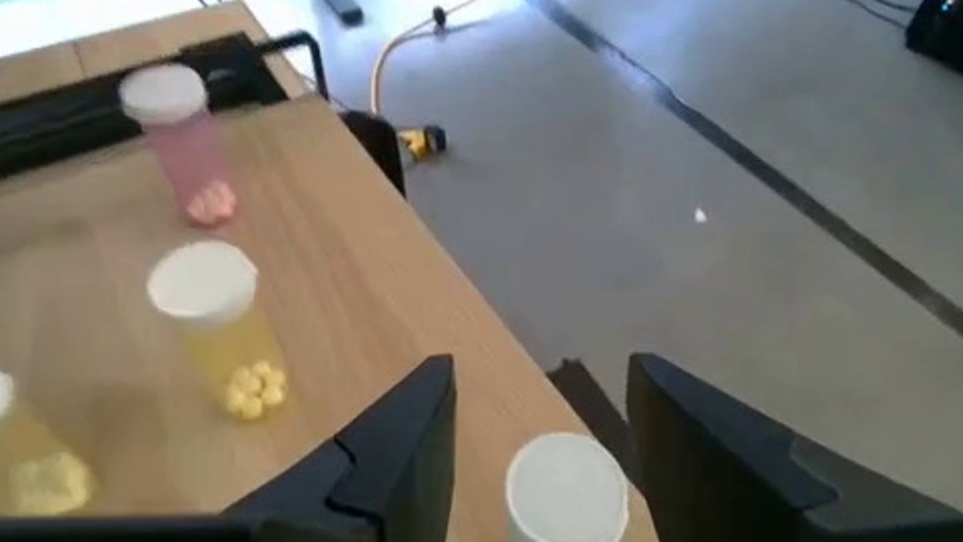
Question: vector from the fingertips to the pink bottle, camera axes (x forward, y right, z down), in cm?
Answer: (11.5, -12.5, -8.0)

